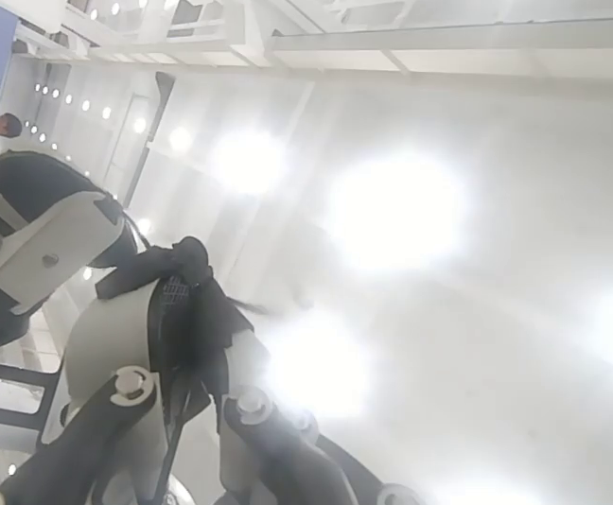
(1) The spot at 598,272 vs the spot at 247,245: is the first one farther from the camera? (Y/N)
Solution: N
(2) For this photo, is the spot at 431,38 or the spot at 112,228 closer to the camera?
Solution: spot at 112,228
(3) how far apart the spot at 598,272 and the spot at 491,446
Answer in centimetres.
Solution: 126
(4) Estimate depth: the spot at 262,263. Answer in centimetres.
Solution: 471
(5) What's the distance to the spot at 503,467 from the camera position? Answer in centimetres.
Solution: 302
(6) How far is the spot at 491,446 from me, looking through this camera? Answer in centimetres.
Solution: 308
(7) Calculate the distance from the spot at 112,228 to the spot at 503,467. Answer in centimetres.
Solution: 346
